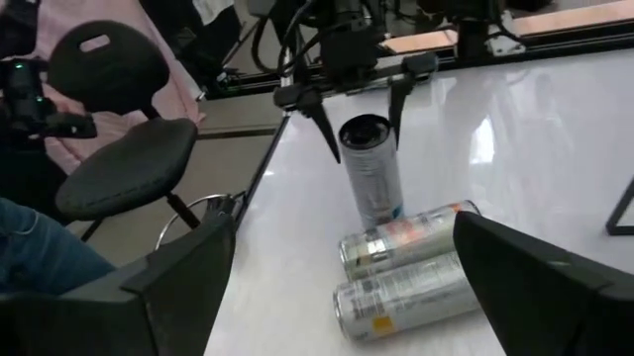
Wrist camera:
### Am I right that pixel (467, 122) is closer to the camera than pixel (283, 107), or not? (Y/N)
N.

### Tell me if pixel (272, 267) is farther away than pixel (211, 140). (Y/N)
N.

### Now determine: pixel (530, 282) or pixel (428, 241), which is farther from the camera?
Pixel (428, 241).

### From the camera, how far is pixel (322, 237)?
0.442 m.

